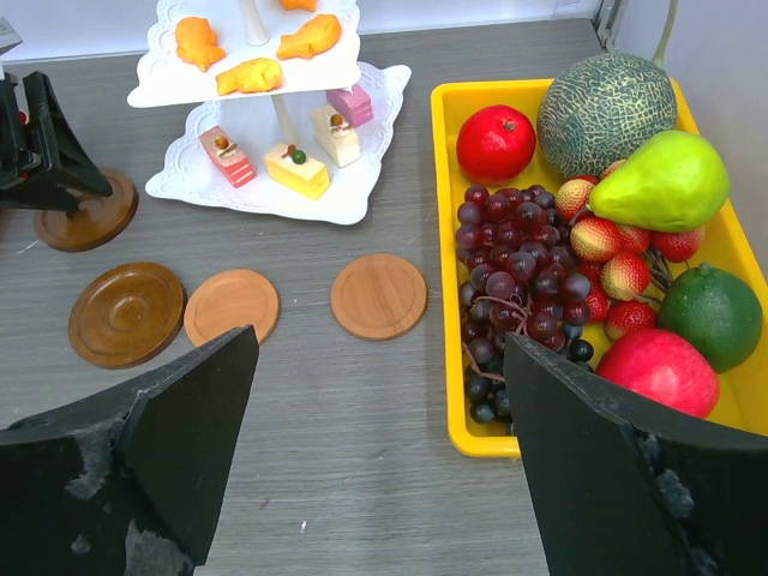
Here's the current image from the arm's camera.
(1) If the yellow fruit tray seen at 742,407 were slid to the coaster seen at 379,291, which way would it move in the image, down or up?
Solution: up
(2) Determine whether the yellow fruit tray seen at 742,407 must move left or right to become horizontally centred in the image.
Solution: left
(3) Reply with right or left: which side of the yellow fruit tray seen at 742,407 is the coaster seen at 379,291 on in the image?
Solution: left
